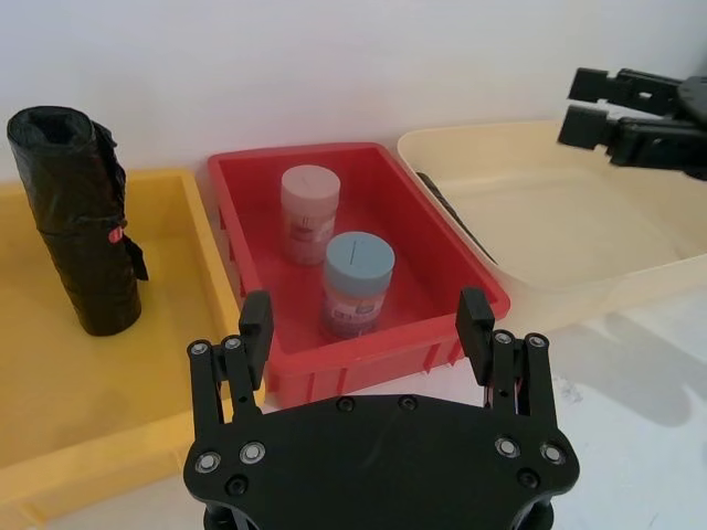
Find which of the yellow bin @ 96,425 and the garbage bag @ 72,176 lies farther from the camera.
yellow bin
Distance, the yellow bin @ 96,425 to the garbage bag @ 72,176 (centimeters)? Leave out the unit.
15.9
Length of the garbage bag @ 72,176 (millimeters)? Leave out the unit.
160
